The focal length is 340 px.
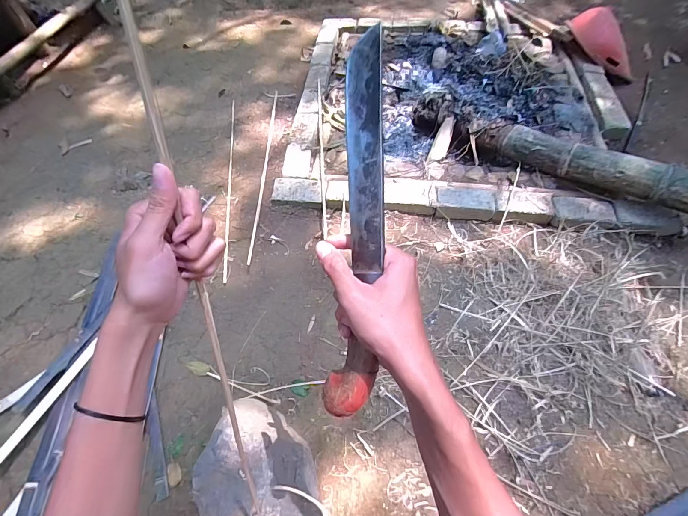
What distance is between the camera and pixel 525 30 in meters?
1.88

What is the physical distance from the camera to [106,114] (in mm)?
1791

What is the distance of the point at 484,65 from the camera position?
5.568 ft

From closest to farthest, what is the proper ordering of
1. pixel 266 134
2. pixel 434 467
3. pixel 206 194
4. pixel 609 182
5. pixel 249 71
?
pixel 434 467 → pixel 609 182 → pixel 206 194 → pixel 266 134 → pixel 249 71

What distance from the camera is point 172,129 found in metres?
1.70

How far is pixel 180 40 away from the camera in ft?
7.27

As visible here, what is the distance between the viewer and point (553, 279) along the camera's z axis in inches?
42.38

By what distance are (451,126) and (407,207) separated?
0.43 metres

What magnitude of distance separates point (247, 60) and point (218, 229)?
1284mm

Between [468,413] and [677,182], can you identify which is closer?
[468,413]

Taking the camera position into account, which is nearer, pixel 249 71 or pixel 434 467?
pixel 434 467

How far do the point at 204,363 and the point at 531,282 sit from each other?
1.05 m

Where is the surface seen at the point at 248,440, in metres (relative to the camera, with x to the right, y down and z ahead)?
(-0.196, 0.375, 0.700)

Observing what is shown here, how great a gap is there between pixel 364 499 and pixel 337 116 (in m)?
1.45

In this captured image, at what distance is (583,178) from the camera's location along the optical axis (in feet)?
4.02

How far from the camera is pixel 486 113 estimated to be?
4.560ft

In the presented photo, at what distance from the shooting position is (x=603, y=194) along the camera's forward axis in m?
1.22

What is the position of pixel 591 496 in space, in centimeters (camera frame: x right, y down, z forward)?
(59.1, 57.0, 81.1)

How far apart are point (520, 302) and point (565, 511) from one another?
1.739ft

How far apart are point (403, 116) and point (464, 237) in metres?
0.75

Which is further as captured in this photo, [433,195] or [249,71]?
[249,71]

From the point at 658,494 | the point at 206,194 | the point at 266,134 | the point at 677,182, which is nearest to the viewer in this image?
the point at 658,494

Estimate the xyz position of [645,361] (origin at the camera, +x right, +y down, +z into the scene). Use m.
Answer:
(0.838, 0.288, 0.947)
